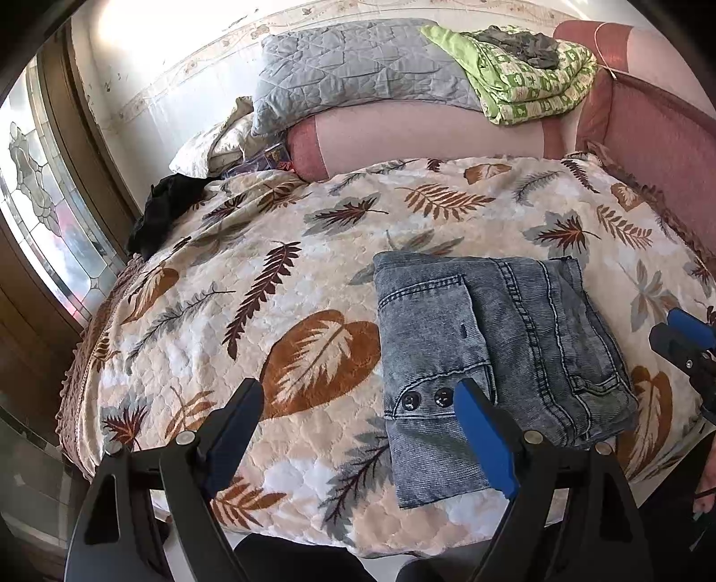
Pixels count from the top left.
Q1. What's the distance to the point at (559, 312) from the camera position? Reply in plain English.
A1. 7.6 in.

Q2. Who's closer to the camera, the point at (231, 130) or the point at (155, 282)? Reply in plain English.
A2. The closer one is the point at (155, 282).

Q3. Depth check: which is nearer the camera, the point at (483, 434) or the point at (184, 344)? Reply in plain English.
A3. The point at (483, 434) is nearer.

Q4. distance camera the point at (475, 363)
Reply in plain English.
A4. 7.1 in.

